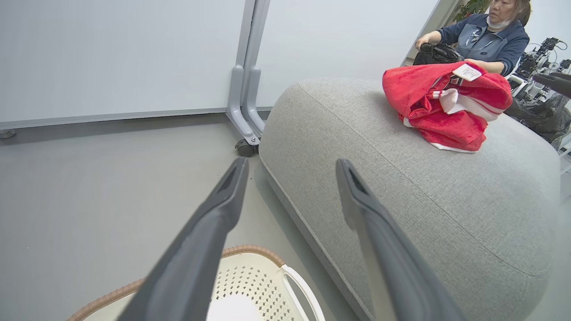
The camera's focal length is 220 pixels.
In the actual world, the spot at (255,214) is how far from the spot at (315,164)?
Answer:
About 0.257 m.
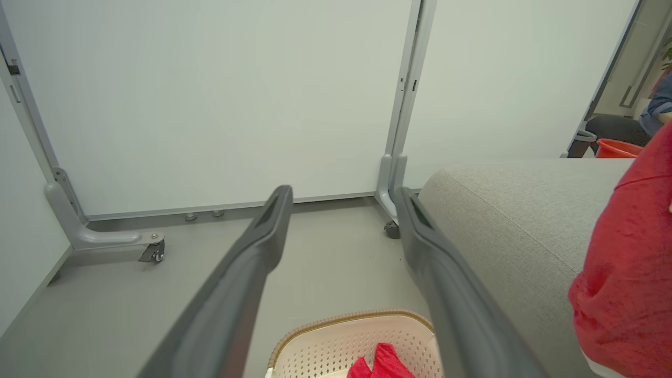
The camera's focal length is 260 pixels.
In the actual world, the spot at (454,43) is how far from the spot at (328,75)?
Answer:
About 0.429 m.
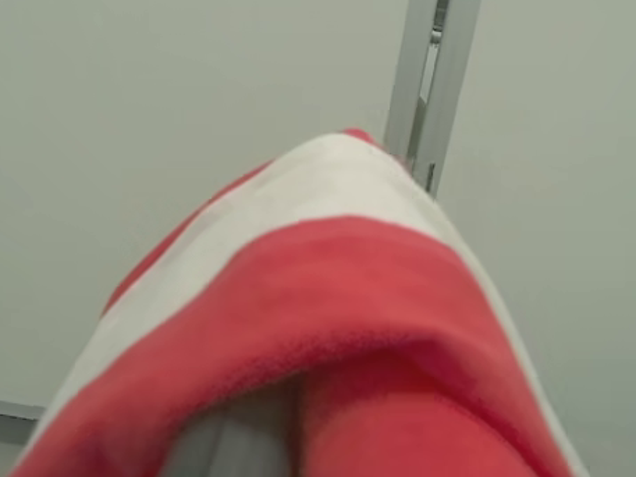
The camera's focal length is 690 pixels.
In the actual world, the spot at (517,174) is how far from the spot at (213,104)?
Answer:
About 0.385 m.
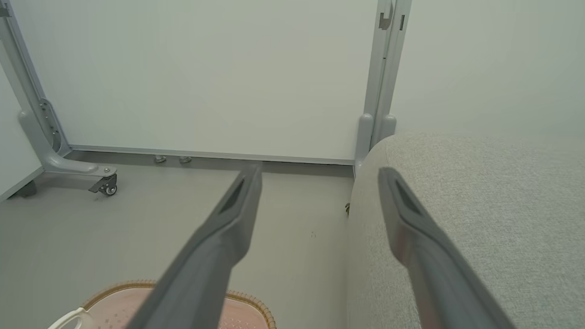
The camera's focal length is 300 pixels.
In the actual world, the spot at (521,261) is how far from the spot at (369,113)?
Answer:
About 0.617 m.
